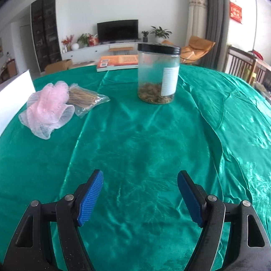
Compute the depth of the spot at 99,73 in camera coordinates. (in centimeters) The camera sees the spot at 99,73 at a depth of 39.5 centimeters.
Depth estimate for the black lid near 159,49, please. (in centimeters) The camera sees the black lid near 159,49 at a depth of 17.8 centimeters.
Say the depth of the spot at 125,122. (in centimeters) The distance from the camera to the spot at 125,122 is 21.5 centimeters.
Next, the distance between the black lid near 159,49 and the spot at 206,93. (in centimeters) Measured point to point, the black lid near 159,49 and the spot at 206,93 are 19.3 centimeters apart.
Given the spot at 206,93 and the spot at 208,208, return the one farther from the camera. Between the spot at 208,208 and the spot at 206,93, the one that lies farther from the camera is the spot at 206,93.
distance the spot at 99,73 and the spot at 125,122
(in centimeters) The spot at 99,73 and the spot at 125,122 sit about 28.0 centimeters from each other.
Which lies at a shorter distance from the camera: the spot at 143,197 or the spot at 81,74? Comparing the spot at 143,197 and the spot at 81,74, the smaller distance from the camera belongs to the spot at 143,197.
